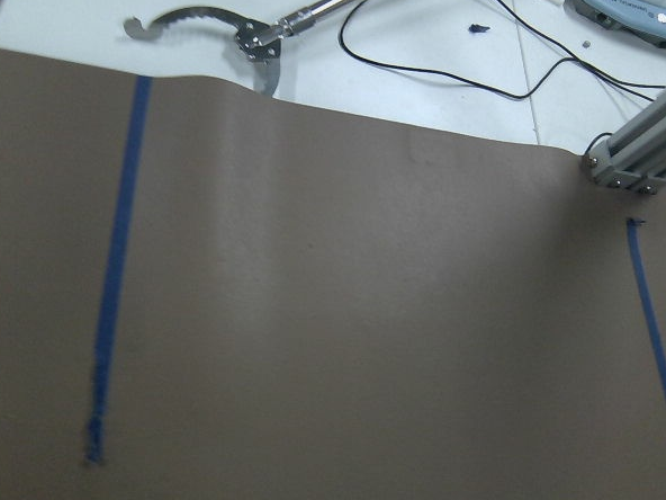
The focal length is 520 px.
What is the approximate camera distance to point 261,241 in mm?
351

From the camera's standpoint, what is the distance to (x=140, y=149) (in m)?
0.354

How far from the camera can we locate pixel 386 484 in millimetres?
309

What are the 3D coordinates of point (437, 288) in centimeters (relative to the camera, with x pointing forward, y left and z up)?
(37.0, -7.4, -2.8)

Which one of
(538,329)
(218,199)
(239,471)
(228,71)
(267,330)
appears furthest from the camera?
(228,71)

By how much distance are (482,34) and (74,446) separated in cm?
61.5

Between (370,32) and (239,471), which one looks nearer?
(239,471)

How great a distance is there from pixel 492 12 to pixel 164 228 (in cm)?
53.9

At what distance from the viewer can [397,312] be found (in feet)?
1.166

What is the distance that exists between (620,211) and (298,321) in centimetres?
29.9

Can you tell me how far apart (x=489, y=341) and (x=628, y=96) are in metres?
0.489

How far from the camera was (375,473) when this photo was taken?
310mm

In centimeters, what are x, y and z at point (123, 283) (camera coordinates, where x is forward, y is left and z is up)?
(31.7, 12.6, -2.0)

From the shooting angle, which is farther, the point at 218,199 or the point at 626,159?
the point at 626,159

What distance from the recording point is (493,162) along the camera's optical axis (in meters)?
0.428

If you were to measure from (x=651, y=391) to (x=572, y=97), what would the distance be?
0.399 metres

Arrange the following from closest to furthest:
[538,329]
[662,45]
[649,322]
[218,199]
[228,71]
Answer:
1. [218,199]
2. [538,329]
3. [649,322]
4. [228,71]
5. [662,45]

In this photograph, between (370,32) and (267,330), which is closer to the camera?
(267,330)

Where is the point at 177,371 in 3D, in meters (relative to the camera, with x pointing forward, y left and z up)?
(0.306, 0.091, -0.071)

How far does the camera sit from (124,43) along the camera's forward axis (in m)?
0.505

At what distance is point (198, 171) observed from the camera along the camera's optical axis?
0.358 m

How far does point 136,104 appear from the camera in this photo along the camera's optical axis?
1.198 feet

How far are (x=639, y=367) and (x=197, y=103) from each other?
380 millimetres
